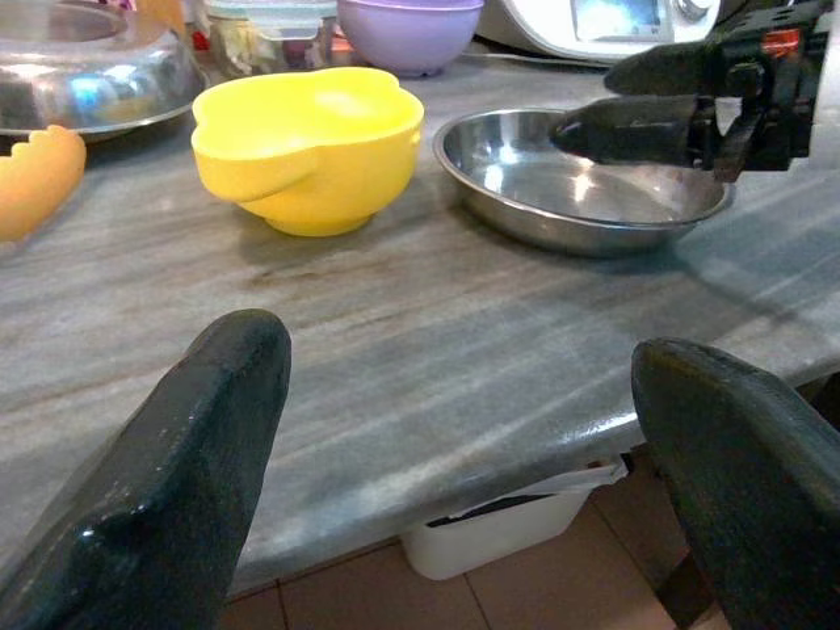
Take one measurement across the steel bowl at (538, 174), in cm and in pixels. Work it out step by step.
True span ≈ 13.7 cm
Endpoints: (438, 132), (681, 235)
Span in pixels = sqrt((681 - 438)^2 + (235 - 132)^2) = 264 px
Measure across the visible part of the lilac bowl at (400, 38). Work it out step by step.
True span ≈ 11.3 cm
Endpoints: (347, 38), (471, 38)
Span in pixels = 471 - 347 = 124 px
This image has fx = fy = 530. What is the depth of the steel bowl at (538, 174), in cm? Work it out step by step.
Depth = focal length * true span / span in pixels = 530 * 13.7 / 264 = 27.5 cm
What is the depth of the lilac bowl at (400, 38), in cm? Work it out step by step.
Depth = focal length * true span / span in pixels = 530 * 11.3 / 124 = 48.3 cm
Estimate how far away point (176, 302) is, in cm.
20.8
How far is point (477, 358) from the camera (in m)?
0.195
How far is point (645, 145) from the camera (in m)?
0.225
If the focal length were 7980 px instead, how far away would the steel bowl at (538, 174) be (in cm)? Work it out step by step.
Depth = focal length * true span / span in pixels = 7980 * 13.7 / 264 = 414.1 cm
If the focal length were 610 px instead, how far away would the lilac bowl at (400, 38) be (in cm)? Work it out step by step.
Depth = focal length * true span / span in pixels = 610 * 11.3 / 124 = 55.6 cm
